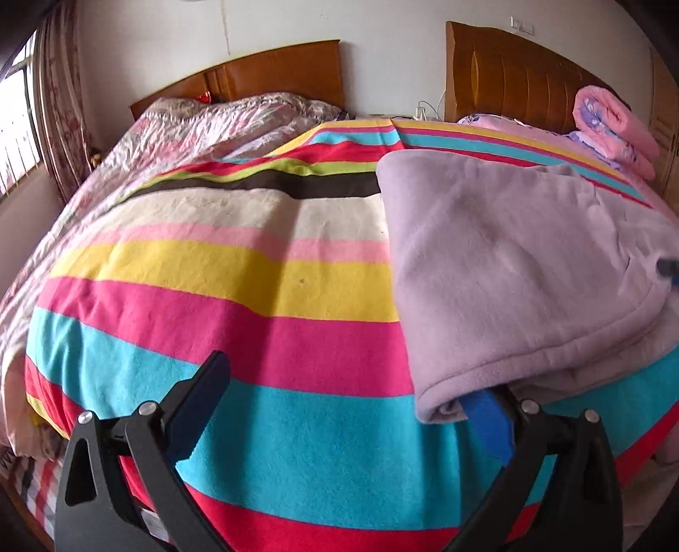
For this image, determine the depth of point <418, 424>. [cm] Round it. Don't use digits. ten centimetres
Could you check which is nearer to the camera, point <267, 312> or point <340, 385>? point <340, 385>
Point <178, 337> and point <374, 68>: which is further from the camera? point <374, 68>
